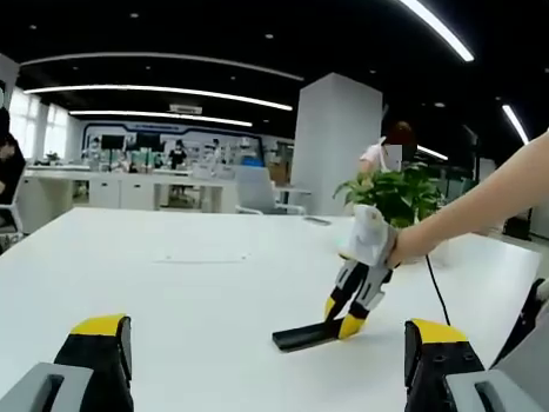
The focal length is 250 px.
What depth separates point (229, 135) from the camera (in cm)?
475.4

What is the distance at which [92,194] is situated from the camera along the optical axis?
2120 mm

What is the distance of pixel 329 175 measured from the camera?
9.867 ft

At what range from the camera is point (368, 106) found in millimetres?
3083

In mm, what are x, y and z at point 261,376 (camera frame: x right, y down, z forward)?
(-16, 216, 263)

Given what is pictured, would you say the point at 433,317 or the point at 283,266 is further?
the point at 283,266

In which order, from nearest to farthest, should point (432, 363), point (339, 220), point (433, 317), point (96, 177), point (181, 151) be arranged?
1. point (432, 363)
2. point (433, 317)
3. point (339, 220)
4. point (96, 177)
5. point (181, 151)

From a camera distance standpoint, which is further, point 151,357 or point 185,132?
point 185,132

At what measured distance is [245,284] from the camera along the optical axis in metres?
0.52

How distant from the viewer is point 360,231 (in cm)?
30.1

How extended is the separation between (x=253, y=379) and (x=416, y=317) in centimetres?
34.7

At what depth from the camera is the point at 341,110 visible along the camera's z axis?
297.6 centimetres

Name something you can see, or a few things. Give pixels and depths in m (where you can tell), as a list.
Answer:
- remote [303, 336]: 0.338 m
- desk [51, 195]
- potted green plant [396, 194]: 0.732 m
- thin black cable [443, 307]
- table [176, 294]: 0.428 m

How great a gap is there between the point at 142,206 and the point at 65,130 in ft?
10.99

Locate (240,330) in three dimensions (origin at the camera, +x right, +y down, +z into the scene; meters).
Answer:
(-0.053, 0.197, 0.358)

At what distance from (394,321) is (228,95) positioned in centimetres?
451.4

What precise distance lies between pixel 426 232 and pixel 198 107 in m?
4.87

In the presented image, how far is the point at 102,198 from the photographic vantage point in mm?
2170
